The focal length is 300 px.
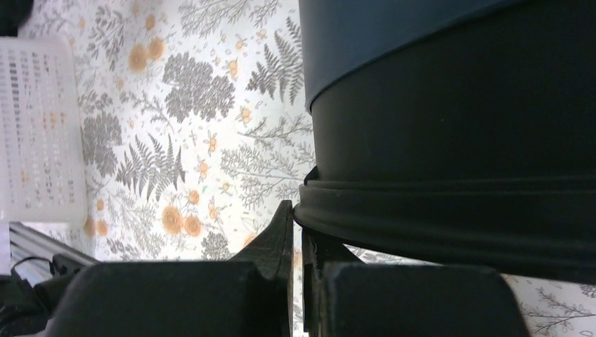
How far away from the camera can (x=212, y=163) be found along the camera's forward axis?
38.4cm

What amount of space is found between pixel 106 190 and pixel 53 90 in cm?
18.9

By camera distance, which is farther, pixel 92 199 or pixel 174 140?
pixel 92 199

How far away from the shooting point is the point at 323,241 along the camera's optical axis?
0.095 meters

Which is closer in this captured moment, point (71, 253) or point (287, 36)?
point (287, 36)

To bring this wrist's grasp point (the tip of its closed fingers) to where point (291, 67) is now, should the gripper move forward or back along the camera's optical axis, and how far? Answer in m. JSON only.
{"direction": "forward", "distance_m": 0.175}

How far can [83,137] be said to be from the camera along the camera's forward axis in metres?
0.516

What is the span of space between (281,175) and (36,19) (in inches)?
23.33

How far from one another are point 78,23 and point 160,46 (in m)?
0.211

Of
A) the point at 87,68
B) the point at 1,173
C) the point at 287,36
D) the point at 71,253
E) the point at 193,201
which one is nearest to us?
the point at 287,36

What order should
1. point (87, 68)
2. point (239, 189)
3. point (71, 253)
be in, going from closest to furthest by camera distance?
point (239, 189), point (87, 68), point (71, 253)

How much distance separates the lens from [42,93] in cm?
48.5

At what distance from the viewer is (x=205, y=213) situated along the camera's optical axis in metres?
0.396

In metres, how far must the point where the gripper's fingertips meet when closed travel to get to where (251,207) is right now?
0.220

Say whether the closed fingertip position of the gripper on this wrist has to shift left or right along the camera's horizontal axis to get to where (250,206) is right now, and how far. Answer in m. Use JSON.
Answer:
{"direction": "left", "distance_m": 0.059}

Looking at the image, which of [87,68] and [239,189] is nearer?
[239,189]

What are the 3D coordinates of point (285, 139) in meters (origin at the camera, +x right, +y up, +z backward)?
(-0.017, 0.036, -0.333)

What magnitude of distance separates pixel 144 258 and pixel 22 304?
183 mm

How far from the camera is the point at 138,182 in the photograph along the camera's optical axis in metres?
0.456

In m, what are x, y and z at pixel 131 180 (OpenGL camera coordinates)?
(-0.259, -0.012, -0.463)

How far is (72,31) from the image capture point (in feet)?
1.674

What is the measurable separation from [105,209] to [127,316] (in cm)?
56.2

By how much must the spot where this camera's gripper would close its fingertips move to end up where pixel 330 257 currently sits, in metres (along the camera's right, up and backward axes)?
(0.009, -0.005, 0.066)

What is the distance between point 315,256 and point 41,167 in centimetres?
57.8

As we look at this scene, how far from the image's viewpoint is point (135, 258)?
471mm

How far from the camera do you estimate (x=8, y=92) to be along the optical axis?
0.453 metres

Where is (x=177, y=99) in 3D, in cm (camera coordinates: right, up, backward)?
(-16.5, 9.8, -40.6)
